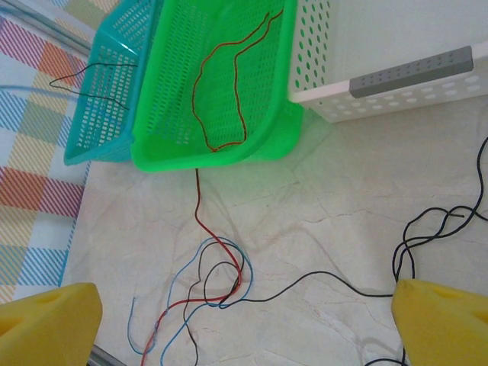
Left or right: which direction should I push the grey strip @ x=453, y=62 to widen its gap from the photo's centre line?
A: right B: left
A

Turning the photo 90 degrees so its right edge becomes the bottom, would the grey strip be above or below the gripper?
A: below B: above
A

